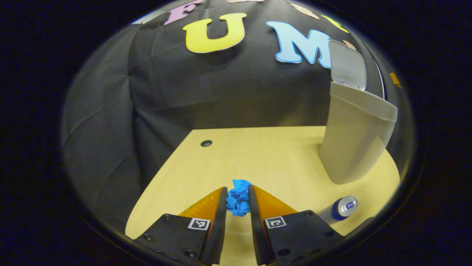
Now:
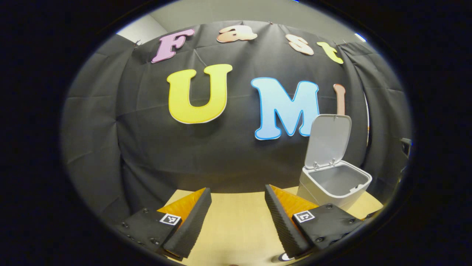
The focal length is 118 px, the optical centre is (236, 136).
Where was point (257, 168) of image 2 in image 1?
[280, 96]
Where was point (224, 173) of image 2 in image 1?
[245, 101]
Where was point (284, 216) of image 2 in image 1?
on the gripper
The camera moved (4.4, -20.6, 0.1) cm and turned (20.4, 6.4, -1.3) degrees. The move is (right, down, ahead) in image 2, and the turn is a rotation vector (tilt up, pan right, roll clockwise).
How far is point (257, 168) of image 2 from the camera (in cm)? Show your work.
Same point in image 1: (280, 96)
Lens distortion: too large to triangulate
Depth by eye ≈ 58.7 cm
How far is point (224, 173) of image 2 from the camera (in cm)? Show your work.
Same point in image 1: (245, 101)
Lens distortion: too large to triangulate
Depth by eye ≈ 58.4 cm
